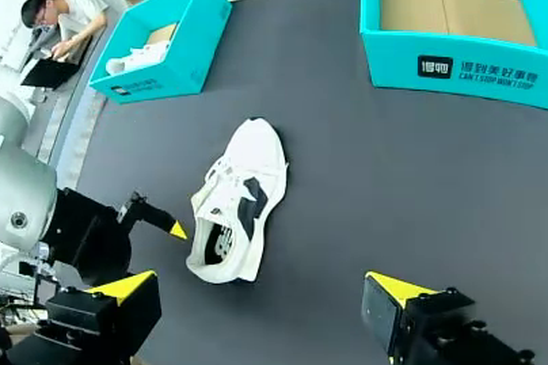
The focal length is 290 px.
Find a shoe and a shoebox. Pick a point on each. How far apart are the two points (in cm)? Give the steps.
Shoe: at (246, 182), depth: about 44.6 cm
Shoebox: at (194, 6), depth: about 58.5 cm
Difference in the image plane: about 43.7 cm
Depth difference = 58.5 - 44.6 = 13.9 cm
Distance = sqrt(difference in the image plane^2 + depth difference^2) = sqrt(43.7^2 + 13.9^2) = 45.9 cm
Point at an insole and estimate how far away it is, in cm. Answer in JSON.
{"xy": [219, 243], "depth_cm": 46.3}
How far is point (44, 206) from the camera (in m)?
0.204
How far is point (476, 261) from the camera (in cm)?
31.7
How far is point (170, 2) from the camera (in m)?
0.715
